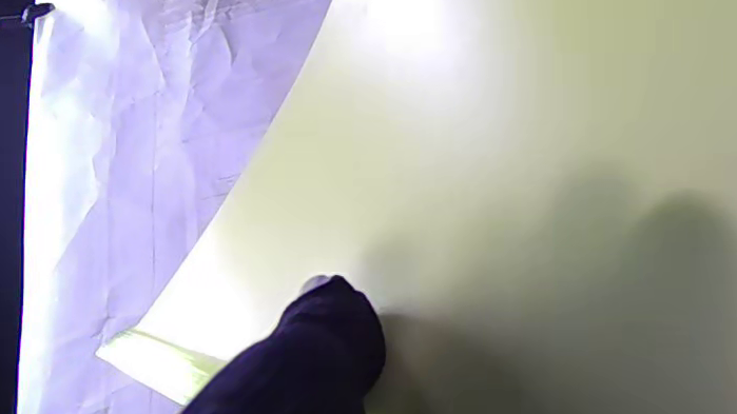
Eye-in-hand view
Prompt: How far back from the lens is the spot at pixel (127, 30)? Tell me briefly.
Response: Approximately 87.0cm.

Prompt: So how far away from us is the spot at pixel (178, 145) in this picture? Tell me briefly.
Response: About 76.6cm from the camera.

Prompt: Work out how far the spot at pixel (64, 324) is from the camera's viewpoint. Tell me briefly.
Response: That's 78.0cm.

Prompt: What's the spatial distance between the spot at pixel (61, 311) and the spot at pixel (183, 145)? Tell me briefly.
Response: Just about 28.0cm.

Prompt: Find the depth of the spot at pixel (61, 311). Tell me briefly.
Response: Close to 78.8cm.

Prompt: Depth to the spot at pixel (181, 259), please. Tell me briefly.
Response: About 71.8cm from the camera.

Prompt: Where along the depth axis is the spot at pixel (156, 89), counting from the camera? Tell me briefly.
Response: The spot at pixel (156, 89) sits about 81.0cm away.

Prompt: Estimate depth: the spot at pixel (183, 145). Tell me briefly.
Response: Somewhere near 76.2cm.

